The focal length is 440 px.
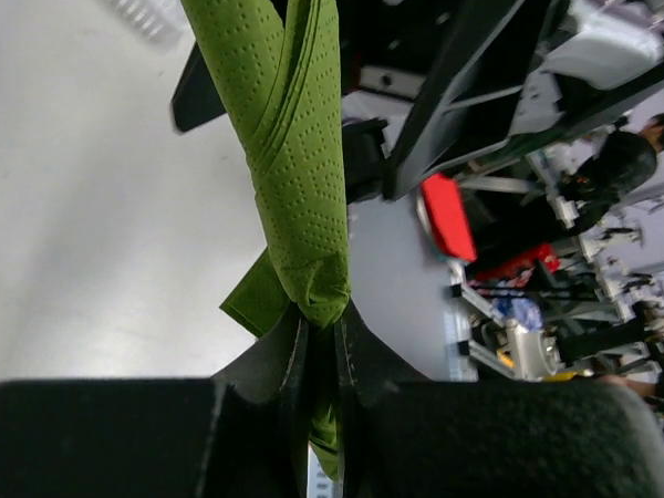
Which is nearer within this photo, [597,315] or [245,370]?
[245,370]

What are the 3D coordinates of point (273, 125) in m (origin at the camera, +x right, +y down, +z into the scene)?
(-0.013, -0.027, 0.093)

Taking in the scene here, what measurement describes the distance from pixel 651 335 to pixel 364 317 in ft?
2.390

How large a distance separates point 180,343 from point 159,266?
73mm

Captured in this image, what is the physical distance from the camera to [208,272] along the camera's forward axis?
437 mm

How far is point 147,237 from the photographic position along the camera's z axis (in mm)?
394

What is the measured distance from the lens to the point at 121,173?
393 mm

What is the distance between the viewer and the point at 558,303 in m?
4.100

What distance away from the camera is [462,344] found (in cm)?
86.4

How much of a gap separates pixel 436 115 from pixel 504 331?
103.6 centimetres

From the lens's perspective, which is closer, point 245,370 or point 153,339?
point 245,370

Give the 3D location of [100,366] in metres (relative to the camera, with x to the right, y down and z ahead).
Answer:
(-0.177, 0.090, 0.326)

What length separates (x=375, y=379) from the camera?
7.7 cm

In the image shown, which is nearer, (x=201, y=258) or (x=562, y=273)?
(x=201, y=258)

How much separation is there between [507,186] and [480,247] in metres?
0.674

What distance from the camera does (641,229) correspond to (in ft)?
13.412

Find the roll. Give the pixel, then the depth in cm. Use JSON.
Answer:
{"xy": [298, 144], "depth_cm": 9.6}

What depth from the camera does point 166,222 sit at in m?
0.416
